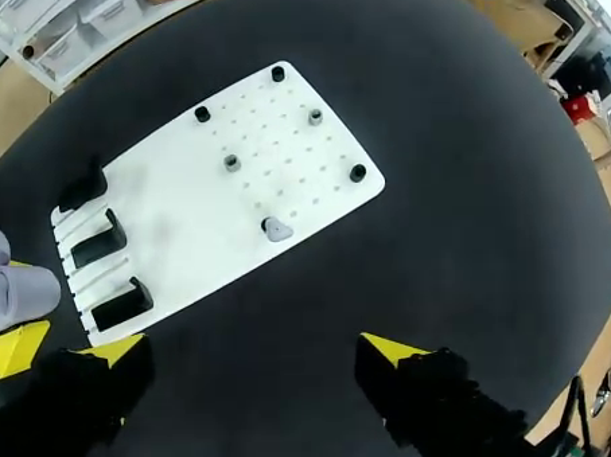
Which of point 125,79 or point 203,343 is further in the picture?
point 125,79

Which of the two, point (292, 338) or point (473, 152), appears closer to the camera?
point (292, 338)

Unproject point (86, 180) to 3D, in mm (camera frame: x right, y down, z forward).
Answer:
(-188, -45, 193)

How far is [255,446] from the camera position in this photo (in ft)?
0.607

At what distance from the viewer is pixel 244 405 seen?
0.193 meters

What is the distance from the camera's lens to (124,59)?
0.260 m

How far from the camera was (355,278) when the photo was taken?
0.213 m

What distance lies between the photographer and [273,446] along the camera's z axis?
0.185 metres

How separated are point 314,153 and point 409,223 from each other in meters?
0.096

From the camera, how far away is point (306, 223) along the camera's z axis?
8.50 inches

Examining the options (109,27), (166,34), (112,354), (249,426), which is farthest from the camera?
(109,27)

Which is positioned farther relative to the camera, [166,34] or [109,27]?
[109,27]

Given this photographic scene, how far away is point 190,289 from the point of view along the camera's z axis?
0.205 m

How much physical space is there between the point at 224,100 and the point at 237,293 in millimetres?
174

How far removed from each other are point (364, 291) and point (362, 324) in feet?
0.085

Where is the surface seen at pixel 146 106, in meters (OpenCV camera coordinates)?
(-0.161, -0.131, 0.244)

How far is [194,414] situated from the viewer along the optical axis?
0.619 feet

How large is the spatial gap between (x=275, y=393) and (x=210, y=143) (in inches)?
8.44

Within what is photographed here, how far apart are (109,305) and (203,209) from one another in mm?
111

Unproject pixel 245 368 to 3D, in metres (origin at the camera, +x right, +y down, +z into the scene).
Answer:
(-0.044, 0.109, 0.199)

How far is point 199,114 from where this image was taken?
0.738 feet

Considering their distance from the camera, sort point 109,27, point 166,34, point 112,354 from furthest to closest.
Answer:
point 109,27
point 166,34
point 112,354

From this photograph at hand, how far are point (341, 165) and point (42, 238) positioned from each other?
1.062 feet
